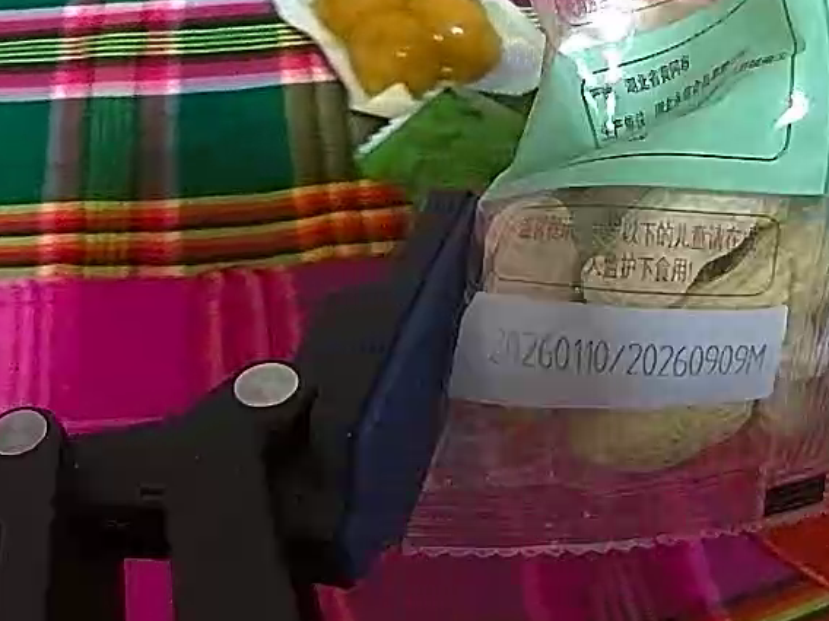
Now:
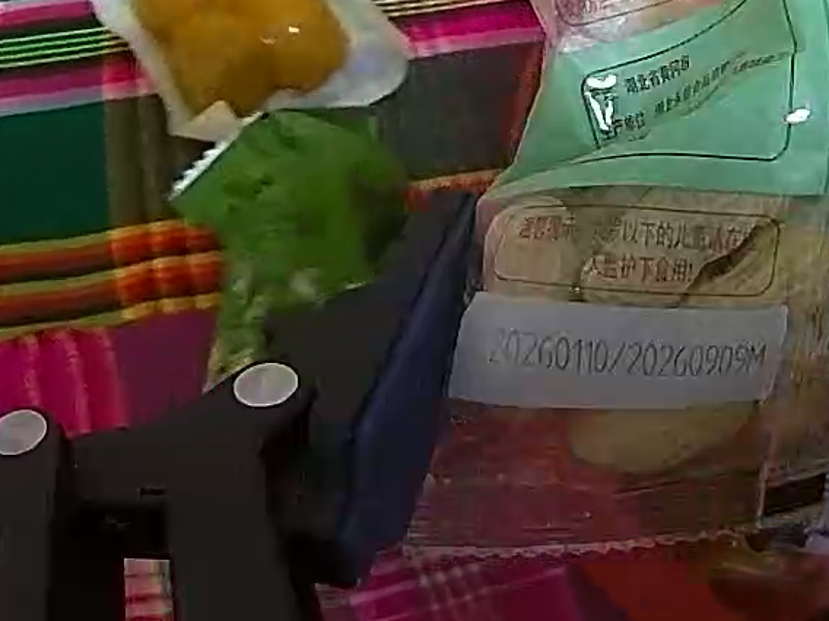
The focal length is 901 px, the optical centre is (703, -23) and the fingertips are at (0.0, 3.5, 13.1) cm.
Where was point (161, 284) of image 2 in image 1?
[338, 233]
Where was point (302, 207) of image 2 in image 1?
[472, 170]
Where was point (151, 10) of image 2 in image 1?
[330, 11]
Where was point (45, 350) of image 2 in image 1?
[230, 284]
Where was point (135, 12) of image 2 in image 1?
[314, 11]
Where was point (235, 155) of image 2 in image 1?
[413, 128]
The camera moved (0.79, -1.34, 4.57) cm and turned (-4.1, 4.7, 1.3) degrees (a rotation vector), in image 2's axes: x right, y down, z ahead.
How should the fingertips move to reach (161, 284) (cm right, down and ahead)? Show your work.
In image 1: (338, 233)
Lens distortion: too large to triangulate
Depth ≈ 16.1 cm
Right of the camera ≈ -11.8 cm
Down from the camera ≈ 6.7 cm
Offset = (right, down, depth) - fingertips = (-11.8, 6.7, 16.1) - (0.0, 3.5, 13.1) = (-11.8, 3.2, 3.0) cm
Would closing now pinch that exact spot? no
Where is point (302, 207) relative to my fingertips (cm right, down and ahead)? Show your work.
In image 1: (472, 170)
Lens distortion: too large to triangulate
Depth ≈ 14.6 cm
Right of the camera ≈ -7.2 cm
Down from the camera ≈ 4.1 cm
Offset = (right, down, depth) - fingertips = (-7.2, 4.1, 14.6) - (0.0, 3.5, 13.1) = (-7.2, 0.6, 1.5) cm
Would closing now pinch that exact spot? no
